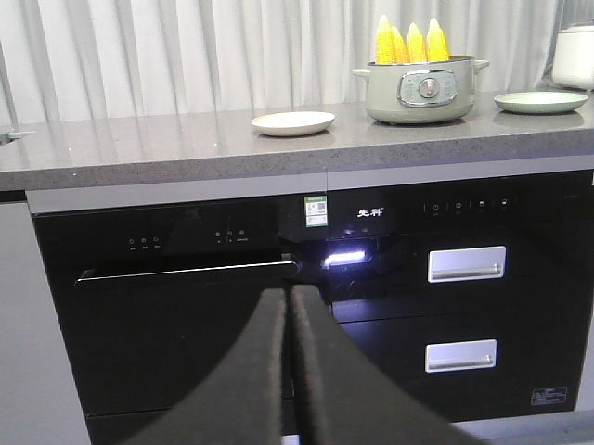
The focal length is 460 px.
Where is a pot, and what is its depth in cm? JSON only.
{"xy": [423, 92], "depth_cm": 95.9}
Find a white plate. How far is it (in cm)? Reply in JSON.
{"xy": [281, 129], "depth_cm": 99.0}
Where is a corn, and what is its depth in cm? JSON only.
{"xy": [438, 51], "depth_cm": 108.8}
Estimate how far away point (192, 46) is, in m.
1.416
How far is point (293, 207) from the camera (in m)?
0.935
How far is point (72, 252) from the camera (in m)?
0.940
